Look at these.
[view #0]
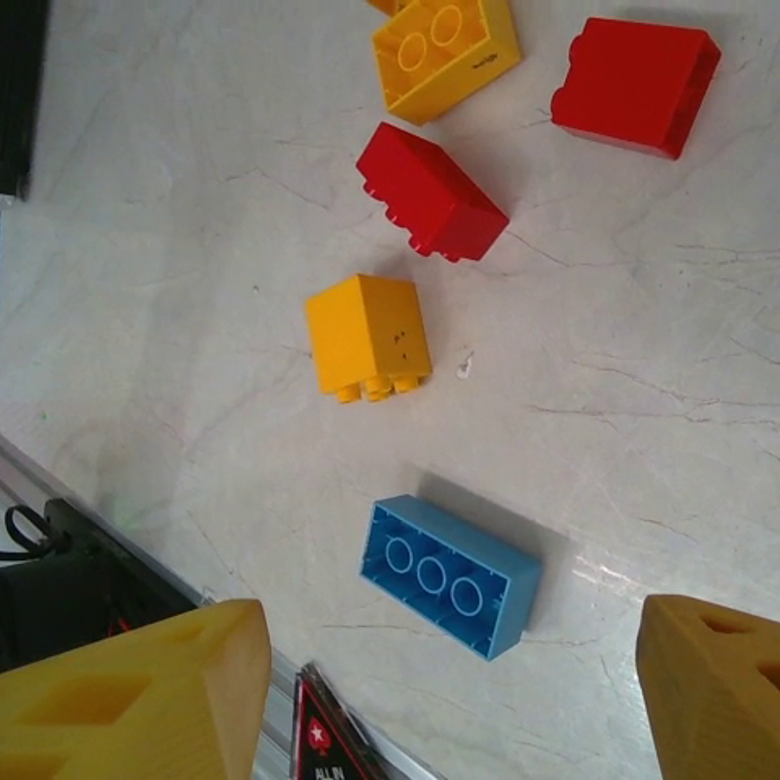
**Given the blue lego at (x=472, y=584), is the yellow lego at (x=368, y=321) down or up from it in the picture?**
Up.

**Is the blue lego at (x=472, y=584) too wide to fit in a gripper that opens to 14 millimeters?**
Yep.

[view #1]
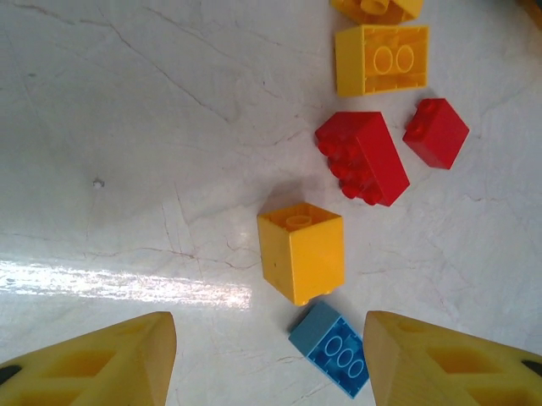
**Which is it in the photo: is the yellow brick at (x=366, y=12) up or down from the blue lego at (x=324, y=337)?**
Up.

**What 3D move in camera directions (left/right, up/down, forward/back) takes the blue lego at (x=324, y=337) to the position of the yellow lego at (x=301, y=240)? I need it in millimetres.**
18 millimeters to the left / 62 millimeters up / 41 millimeters back.

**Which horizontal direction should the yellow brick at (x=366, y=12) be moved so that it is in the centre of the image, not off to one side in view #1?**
Left.

